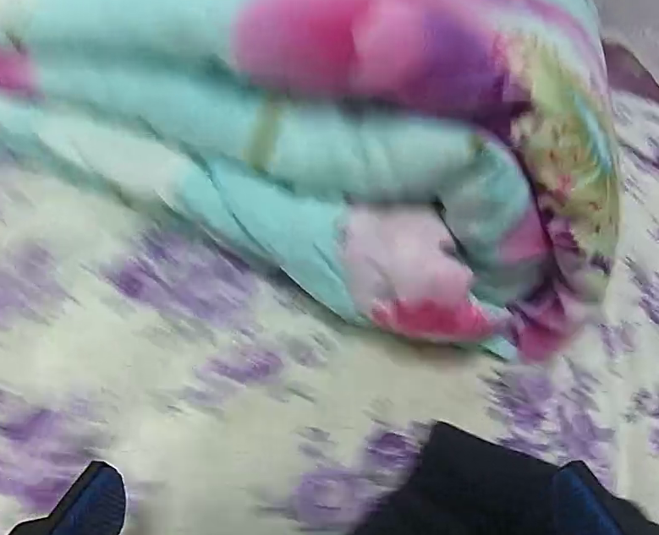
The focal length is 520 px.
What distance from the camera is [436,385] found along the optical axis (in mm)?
179

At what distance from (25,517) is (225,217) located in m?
0.129

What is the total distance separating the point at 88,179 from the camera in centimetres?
21.4

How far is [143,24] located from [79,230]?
8.7cm

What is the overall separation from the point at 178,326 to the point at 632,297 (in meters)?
0.239

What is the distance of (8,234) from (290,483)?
15.2 cm

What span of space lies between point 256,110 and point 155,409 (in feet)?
0.363

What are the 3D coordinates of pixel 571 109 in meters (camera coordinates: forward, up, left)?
(0.152, 0.054, -0.078)

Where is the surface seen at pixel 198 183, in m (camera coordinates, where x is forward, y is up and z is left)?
(0.200, 0.034, 0.052)

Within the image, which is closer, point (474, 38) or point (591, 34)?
point (474, 38)

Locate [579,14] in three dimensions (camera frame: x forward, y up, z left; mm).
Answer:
(283, 170, -160)

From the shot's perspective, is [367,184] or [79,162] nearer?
[367,184]

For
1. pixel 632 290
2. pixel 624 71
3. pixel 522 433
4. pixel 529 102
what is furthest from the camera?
pixel 624 71

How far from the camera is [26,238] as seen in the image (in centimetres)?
18.7

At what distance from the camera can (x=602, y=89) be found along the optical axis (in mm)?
210

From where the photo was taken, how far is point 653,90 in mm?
462

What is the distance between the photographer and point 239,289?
0.641 ft

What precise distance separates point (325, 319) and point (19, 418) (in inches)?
4.50

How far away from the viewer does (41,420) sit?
0.456 feet

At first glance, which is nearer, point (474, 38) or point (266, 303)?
point (474, 38)

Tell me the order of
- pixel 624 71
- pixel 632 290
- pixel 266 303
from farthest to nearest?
pixel 624 71, pixel 632 290, pixel 266 303

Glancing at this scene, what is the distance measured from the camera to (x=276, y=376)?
171 mm

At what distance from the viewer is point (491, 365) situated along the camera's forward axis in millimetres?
189
